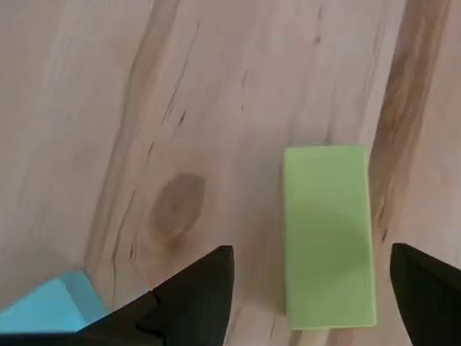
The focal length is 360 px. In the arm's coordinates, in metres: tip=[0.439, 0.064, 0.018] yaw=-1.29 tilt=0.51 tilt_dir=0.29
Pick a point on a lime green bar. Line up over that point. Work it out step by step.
Lime green bar: at (330, 237)
Going straight down, the gripper lands at: (314, 258)
Offset right in the picture: about 0.005 m
Offset up in the picture: about 0.007 m
Picture right, in the arm's axes = (cos(yaw), sin(yaw)) = (cos(-1.29), sin(-1.29)) = (0.277, -0.961)
Picture up, in the arm's axes = (-sin(yaw), cos(yaw)) = (0.961, 0.277)
Move = offset right * picture right + offset up * picture up = 0.005 * (0.277, -0.961) + 0.007 * (0.961, 0.277) = (0.008, -0.003) m
Target = tip + move = (0.439, 0.064) + (0.008, -0.003) = (0.447, 0.061) m
Distance to move = sqrt(0.008^2 + (-0.003)^2) = 0.009 m
Lined up before moving (within 0.02 m)? 0.009 < 0.02, so yes
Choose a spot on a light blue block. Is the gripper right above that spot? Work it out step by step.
Light blue block: at (41, 312)
Going straight down, the gripper lands at: (314, 258)
Offset right in the picture: about -0.090 m
Offset up in the picture: about -0.018 m
Picture right, in the arm's axes = (cos(yaw), sin(yaw)) = (cos(-1.29), sin(-1.29)) = (0.277, -0.961)
Picture up, in the arm's axes = (-sin(yaw), cos(yaw)) = (0.961, 0.277)
Move = offset right * picture right + offset up * picture up = -0.090 * (0.277, -0.961) + (-0.018) * (0.961, 0.277) = (-0.042, 0.082) m
Target = tip + move = (0.439, 0.064) + (-0.042, 0.082) = (0.397, 0.146) m
Distance to move = sqrt((-0.042)^2 + 0.082^2) = 0.092 m
Lined up (within 0.02 m)? 0.092 >= 0.02, so no
